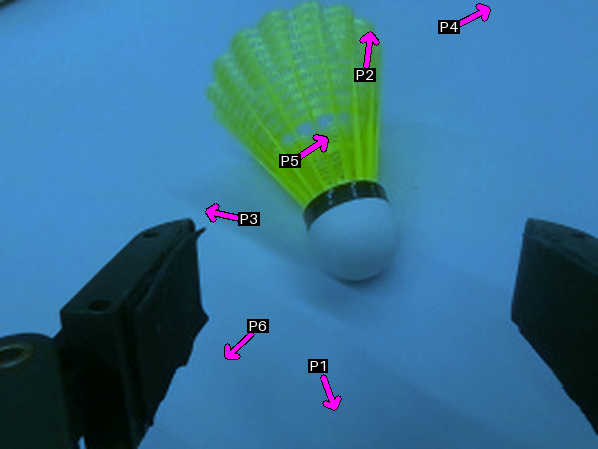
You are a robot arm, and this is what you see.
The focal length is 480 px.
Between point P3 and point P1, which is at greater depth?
That would be point P3.
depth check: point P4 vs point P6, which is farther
Point P4, it's more distant.
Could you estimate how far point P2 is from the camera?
Somewhere near 16.1 centimetres.
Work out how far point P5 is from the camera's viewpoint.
About 14.6 centimetres from the camera.
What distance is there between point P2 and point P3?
Around 8.5 centimetres, point to point.
